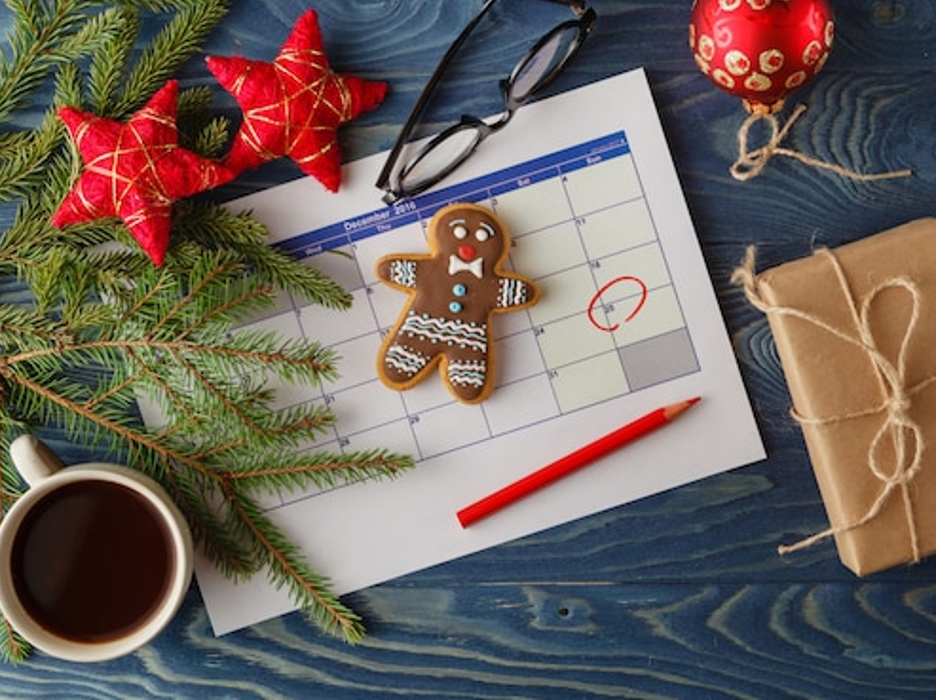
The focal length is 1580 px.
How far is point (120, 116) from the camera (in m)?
0.780
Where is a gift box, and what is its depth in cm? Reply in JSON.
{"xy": [898, 397], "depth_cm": 75.8}
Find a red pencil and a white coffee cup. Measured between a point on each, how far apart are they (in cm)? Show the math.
Red pencil: at (572, 463), depth: about 80.4 cm
White coffee cup: at (88, 556), depth: about 76.5 cm
Difference across the image: about 23.9 cm
Depth difference = 80.4 - 76.5 = 3.9 cm
Total distance = sqrt(difference across the image^2 + depth difference^2) = sqrt(23.9^2 + 3.9^2) = 24.2 cm
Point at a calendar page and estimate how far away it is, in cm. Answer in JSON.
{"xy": [543, 351], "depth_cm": 81.1}
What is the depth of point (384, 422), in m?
0.809
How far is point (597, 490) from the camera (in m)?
0.812
